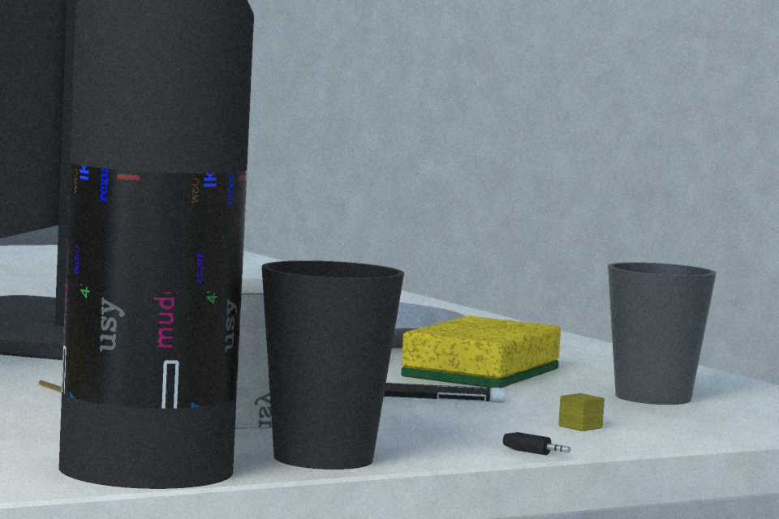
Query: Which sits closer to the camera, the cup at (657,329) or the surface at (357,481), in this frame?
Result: The surface at (357,481), I think.
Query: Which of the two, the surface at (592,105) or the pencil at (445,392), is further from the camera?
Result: Farther: the surface at (592,105)
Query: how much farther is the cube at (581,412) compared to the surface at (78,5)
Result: Roughly 0.21 meters farther from the camera.
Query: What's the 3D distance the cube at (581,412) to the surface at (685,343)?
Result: Close to 0.13 meters.
